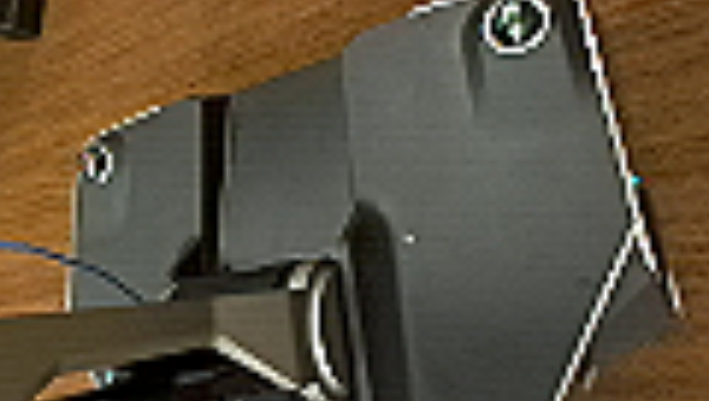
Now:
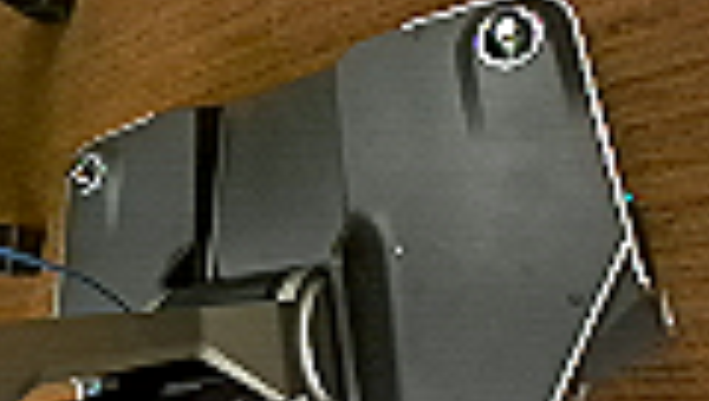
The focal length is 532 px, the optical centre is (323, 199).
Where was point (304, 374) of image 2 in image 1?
[315, 362]
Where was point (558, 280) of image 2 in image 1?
[566, 264]
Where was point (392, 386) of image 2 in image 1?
[402, 372]
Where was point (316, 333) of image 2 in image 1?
[327, 321]
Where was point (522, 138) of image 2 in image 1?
[530, 124]
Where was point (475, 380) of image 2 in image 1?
[484, 365]
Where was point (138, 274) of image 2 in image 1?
[150, 263]
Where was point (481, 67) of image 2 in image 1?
[487, 52]
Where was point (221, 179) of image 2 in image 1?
[228, 170]
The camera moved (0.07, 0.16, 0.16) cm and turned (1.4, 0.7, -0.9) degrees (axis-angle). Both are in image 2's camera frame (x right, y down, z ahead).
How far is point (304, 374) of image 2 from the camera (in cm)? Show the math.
Same point in image 1: (315, 362)
Lens distortion: small
With the camera's turn undone = (315, 362) rotated by (-1.4, -0.7, 0.9) degrees = (306, 376)
Disparity in x = 306 - 304 = 2 px, too small to triangulate
Depth by eye ≈ 41.1 cm
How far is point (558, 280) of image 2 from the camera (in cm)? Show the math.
Same point in image 1: (566, 264)
Lens distortion: small
With the camera's turn undone = (566, 264) rotated by (-1.4, -0.7, 0.9) degrees = (558, 281)
Disparity in y = 281 - 280 = 1 px, too small to triangulate
Depth by eye ≈ 41.5 cm
